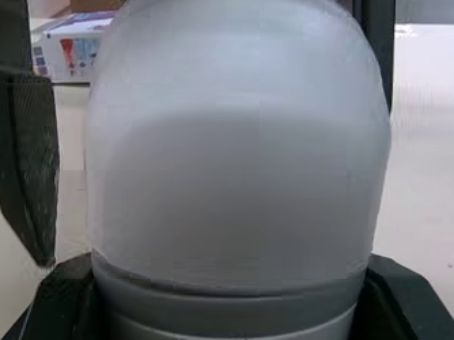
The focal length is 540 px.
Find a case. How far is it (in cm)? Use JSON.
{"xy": [234, 181], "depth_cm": 6.3}
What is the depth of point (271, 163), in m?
0.06
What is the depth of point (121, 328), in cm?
7.7
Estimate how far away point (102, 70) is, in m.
0.07
